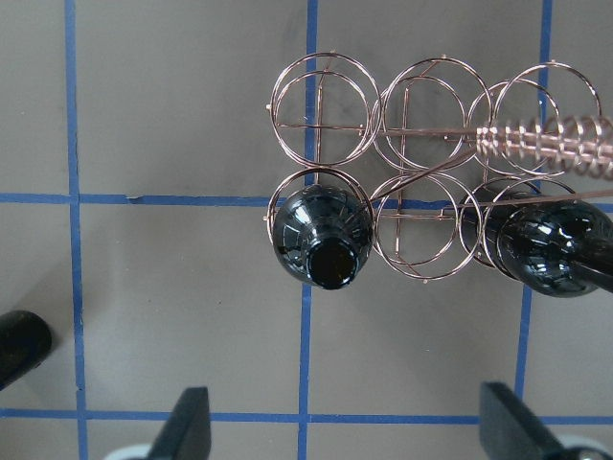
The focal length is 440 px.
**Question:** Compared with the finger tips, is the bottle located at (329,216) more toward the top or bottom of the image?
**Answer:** top

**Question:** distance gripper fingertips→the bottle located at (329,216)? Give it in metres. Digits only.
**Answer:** 0.147

